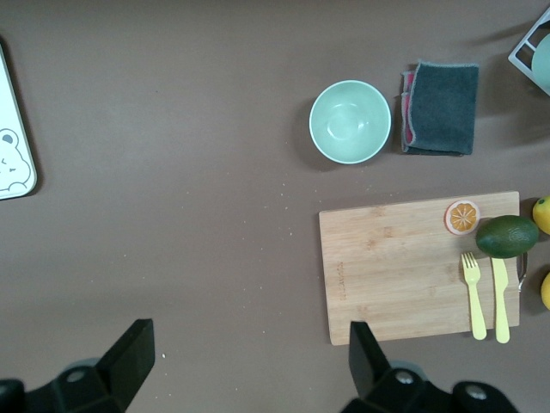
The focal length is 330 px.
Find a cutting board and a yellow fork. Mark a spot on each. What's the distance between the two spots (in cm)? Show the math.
Cutting board: pixel (394, 277), depth ~ 56.1 cm
Yellow fork: pixel (473, 274), depth ~ 54.9 cm
Offset across the image ~ 12.9 cm
Depth offset = 56.1 - 54.9 = 1.2 cm
Distance = sqrt(offset across the image**2 + depth offset**2) = sqrt(12.9**2 + 1.2**2) = 13.0 cm
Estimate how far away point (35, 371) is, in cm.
60.7
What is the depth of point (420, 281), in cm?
56.2
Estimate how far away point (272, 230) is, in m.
0.567
